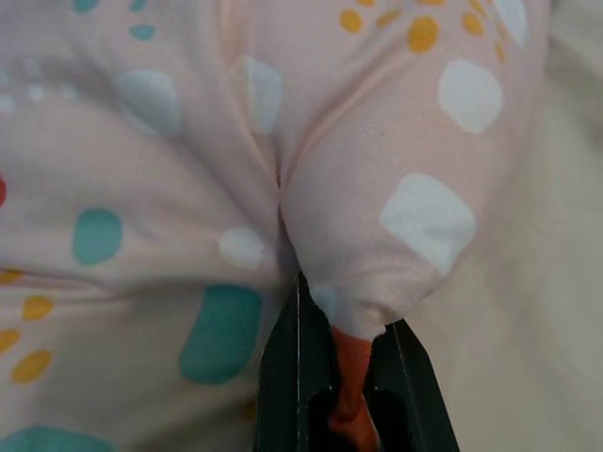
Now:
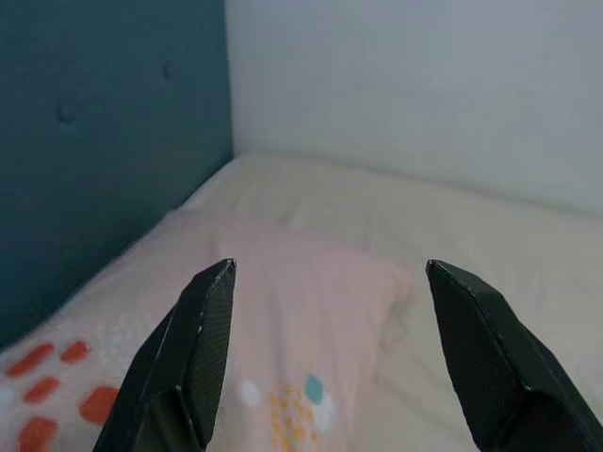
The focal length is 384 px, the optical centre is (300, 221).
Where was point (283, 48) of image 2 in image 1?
out of view
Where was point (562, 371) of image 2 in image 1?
on the gripper
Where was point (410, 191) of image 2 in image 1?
out of view
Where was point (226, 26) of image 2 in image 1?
out of view
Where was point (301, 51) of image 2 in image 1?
out of view
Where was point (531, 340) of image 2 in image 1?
on the gripper
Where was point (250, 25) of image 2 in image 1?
out of view
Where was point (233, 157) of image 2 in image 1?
out of view
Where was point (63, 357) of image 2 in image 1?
out of view
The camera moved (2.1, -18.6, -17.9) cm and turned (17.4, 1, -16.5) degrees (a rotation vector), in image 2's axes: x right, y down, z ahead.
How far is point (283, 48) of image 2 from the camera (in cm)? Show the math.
In image 1: out of view, so can't triangulate
Depth ≈ 79.3 cm
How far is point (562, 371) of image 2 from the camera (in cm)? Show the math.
In image 1: it moves with the camera, so can't triangulate
Depth ≈ 7.0 cm
